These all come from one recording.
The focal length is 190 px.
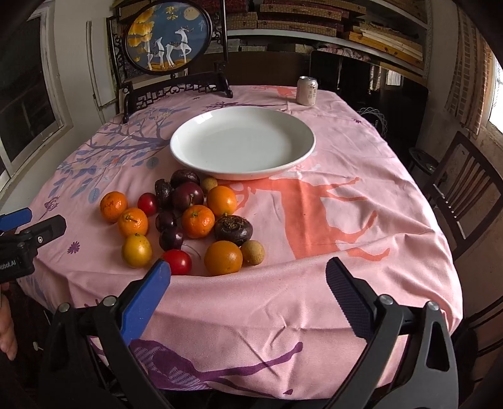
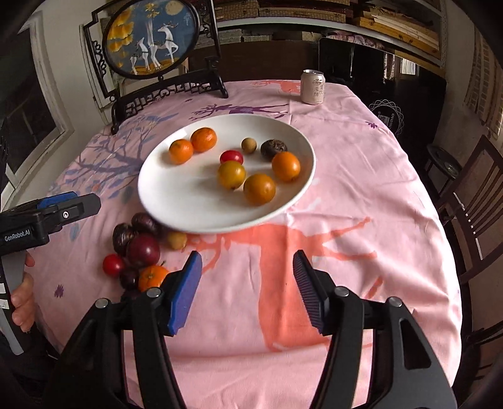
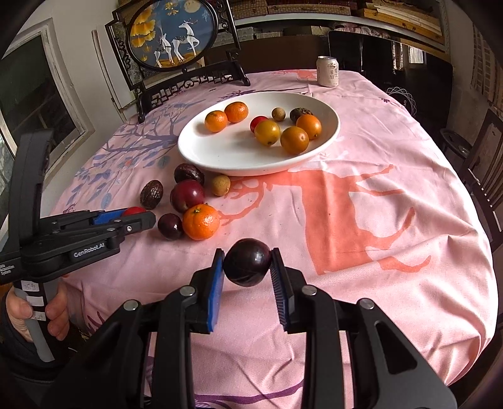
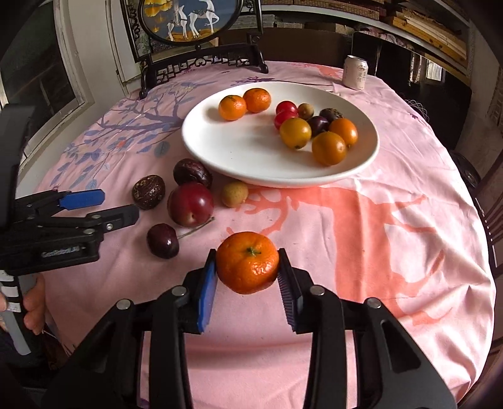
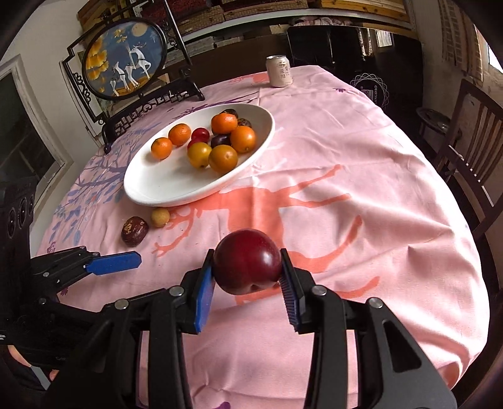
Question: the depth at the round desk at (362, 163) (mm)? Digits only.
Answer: 200

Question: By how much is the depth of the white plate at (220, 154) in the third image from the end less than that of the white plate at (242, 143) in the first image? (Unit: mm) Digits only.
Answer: 63

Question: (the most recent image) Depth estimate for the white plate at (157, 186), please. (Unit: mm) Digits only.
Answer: 269

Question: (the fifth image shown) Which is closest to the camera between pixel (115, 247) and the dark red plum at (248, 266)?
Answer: dark red plum at (248, 266)

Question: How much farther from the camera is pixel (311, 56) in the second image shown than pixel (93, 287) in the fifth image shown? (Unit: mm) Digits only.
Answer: 652

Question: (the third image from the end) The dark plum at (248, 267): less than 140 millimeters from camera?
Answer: yes

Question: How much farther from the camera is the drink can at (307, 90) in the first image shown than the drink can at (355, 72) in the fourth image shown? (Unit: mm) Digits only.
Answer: 147

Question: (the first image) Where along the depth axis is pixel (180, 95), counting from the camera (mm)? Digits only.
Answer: 620

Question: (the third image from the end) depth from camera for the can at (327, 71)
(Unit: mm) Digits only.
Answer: 400

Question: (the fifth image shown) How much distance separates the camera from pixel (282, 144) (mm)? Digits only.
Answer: 263

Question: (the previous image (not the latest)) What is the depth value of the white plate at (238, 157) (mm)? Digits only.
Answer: 214

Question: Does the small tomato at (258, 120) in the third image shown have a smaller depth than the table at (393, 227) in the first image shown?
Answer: no

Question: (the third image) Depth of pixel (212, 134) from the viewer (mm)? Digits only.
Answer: 323

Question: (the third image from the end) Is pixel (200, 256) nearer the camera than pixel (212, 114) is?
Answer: yes

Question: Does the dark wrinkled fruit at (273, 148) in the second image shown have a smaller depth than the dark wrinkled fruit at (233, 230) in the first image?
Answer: no

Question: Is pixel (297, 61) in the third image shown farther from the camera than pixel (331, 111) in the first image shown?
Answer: yes

